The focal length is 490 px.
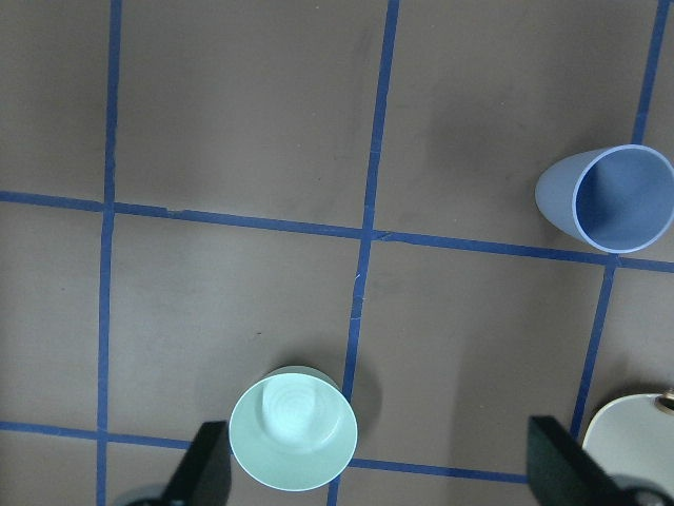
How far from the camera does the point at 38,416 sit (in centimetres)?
49.9

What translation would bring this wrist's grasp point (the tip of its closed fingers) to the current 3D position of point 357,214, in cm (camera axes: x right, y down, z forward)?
(0.3, -9.3, 30.0)

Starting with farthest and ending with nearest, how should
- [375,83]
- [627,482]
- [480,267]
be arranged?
[627,482], [480,267], [375,83]

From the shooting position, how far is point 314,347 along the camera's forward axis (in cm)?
48.4

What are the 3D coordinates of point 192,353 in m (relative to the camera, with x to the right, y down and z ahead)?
(-0.151, 0.104, 0.486)

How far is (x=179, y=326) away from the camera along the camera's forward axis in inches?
18.92

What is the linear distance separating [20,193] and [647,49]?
0.590m

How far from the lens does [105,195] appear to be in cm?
45.7

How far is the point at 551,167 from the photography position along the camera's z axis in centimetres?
45.0

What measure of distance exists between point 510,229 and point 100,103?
0.396m

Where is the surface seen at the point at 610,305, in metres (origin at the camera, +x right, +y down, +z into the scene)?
(0.261, 0.054, 0.475)

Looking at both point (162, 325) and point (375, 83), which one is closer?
point (375, 83)

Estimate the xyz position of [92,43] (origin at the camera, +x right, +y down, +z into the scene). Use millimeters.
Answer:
(-224, -184, 433)

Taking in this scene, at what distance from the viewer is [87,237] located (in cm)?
46.4

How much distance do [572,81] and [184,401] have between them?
1.579 feet

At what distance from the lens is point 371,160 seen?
451 mm

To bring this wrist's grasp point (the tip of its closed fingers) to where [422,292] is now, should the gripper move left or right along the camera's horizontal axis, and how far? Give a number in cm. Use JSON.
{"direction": "right", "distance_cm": 6.6}

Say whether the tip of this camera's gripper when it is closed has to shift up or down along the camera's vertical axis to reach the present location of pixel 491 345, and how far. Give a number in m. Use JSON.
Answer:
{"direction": "down", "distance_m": 0.035}

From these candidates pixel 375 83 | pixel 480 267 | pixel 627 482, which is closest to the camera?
pixel 375 83

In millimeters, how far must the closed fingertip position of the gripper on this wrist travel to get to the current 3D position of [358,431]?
364

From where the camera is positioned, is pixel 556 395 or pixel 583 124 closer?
pixel 583 124

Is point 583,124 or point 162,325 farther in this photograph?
point 162,325

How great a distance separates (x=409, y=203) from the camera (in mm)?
458

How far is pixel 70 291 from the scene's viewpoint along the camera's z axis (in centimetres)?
47.4

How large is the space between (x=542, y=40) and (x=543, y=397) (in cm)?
34.2

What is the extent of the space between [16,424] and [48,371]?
7.2 cm

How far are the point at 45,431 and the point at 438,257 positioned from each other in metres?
0.440
